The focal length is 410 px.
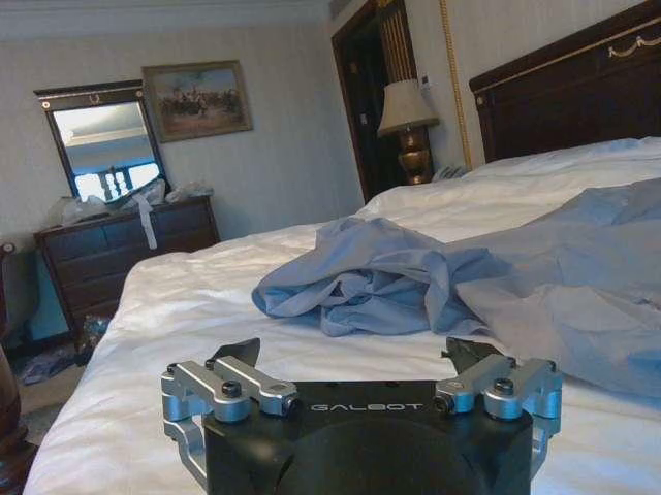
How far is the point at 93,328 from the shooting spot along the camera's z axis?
9.230ft

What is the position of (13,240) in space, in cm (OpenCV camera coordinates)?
(-196.8, -7.3, 248.0)

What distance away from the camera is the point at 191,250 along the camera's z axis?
10.163ft

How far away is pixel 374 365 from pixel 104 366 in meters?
0.356

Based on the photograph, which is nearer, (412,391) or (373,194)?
(412,391)

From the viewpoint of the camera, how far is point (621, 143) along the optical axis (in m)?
1.685

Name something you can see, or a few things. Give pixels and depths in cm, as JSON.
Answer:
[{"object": "shirt", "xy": [382, 277], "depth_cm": 45.1}]

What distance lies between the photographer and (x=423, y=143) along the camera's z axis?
2973mm

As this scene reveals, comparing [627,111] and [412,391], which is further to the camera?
[627,111]

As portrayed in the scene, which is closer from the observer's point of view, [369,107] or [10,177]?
[10,177]

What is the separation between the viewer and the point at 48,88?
3.044 m

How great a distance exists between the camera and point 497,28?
227.0 centimetres

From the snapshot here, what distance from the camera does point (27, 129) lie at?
3.008 meters

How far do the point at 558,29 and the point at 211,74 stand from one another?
106.30 inches

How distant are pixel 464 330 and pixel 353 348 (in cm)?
11.3

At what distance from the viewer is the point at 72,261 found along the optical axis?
278.9cm

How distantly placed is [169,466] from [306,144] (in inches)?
151.72

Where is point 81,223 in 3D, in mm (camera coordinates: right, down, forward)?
(-1742, -203, 2788)
